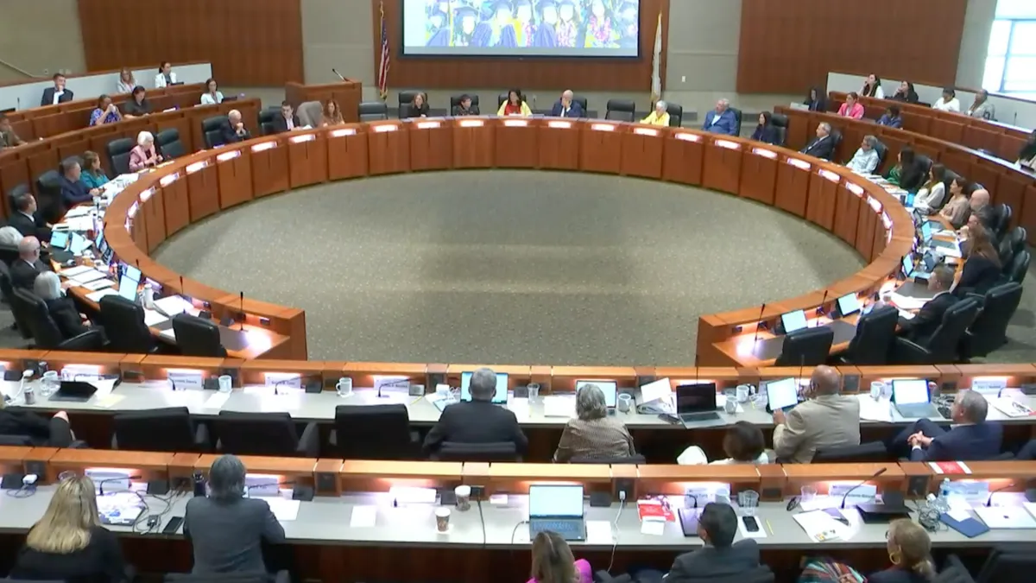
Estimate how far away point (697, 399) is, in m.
6.15
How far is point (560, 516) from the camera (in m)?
4.79
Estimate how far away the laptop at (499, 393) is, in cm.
627.3
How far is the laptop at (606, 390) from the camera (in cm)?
623.0
